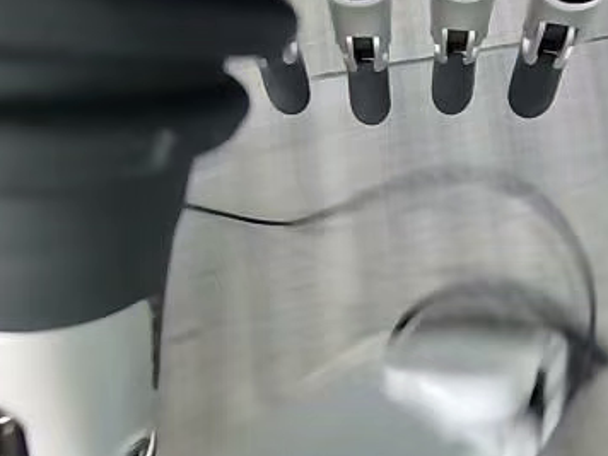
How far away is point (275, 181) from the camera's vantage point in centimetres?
61.0

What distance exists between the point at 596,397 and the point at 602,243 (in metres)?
0.149

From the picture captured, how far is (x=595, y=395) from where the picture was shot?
1.617 ft

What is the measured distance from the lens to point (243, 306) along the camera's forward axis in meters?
0.594

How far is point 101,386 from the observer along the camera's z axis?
7.2 centimetres

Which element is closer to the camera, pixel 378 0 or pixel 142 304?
pixel 142 304

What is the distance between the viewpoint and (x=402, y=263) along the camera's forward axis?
0.559 meters

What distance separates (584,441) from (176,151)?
55.2 centimetres

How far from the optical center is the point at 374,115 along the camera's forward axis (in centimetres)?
20.5

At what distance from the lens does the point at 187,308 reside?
24.00 inches

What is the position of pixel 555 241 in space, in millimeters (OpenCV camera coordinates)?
(254, 14, 525)

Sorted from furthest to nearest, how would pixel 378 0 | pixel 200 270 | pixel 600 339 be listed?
pixel 200 270
pixel 600 339
pixel 378 0

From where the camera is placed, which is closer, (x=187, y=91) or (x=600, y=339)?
(x=187, y=91)

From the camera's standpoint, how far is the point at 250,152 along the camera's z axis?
0.624m

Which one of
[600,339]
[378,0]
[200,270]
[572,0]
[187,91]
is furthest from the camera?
[200,270]

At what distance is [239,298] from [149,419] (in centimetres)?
51.4

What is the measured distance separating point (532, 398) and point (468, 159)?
25.0 centimetres

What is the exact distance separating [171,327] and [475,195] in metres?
0.361

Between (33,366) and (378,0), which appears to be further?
(378,0)

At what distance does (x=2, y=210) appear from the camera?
5.3 cm

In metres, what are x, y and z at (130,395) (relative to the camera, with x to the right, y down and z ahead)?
(-0.024, 0.024, 0.079)

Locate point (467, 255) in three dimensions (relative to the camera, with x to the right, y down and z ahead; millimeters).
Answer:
(169, 28, 544)
